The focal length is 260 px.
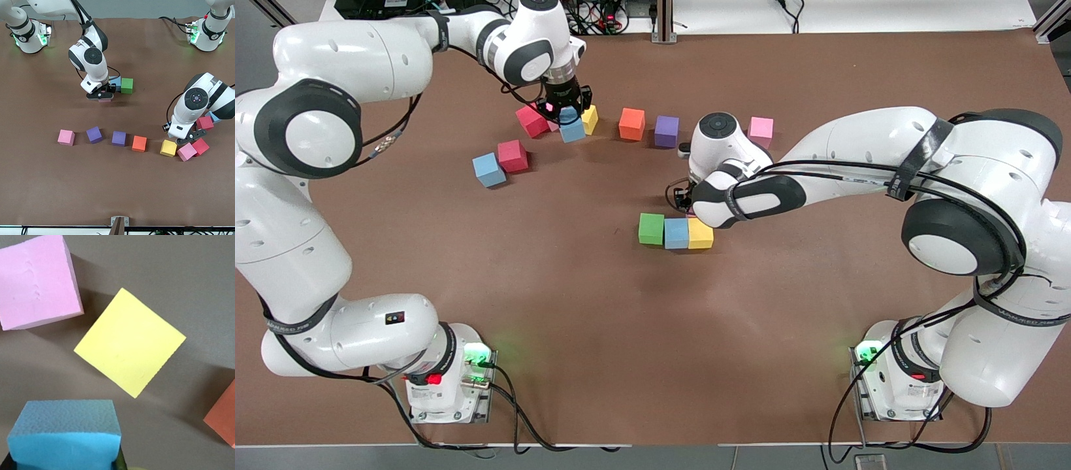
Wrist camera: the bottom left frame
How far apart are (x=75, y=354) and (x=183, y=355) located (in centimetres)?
10.8

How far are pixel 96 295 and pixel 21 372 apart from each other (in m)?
0.109

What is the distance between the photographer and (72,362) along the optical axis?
0.839ft

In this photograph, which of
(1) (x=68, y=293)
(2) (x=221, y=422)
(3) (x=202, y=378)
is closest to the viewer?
(1) (x=68, y=293)

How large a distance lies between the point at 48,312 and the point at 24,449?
0.106 m

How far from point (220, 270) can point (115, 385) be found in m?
0.147

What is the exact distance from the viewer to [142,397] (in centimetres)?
26.5

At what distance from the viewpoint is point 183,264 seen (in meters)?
0.254

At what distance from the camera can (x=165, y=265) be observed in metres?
0.253

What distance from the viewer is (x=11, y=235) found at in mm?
239

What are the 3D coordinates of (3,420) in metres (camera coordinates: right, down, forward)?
(-0.123, 0.073, 0.257)

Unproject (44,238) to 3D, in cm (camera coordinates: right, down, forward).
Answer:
(-5.4, -8.3, 18.5)

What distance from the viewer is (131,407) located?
265mm

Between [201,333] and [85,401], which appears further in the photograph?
[201,333]

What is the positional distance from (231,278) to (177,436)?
0.163m

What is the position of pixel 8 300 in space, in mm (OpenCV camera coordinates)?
(-83, -39, 188)

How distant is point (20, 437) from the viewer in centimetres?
11.8

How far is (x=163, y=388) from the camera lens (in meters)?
0.265

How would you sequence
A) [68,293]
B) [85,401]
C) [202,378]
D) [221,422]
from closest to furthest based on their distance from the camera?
[85,401], [68,293], [221,422], [202,378]

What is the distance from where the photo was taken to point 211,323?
0.261 metres

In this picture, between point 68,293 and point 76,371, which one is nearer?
point 68,293

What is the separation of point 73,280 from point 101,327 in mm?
51

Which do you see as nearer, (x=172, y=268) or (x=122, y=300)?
(x=122, y=300)
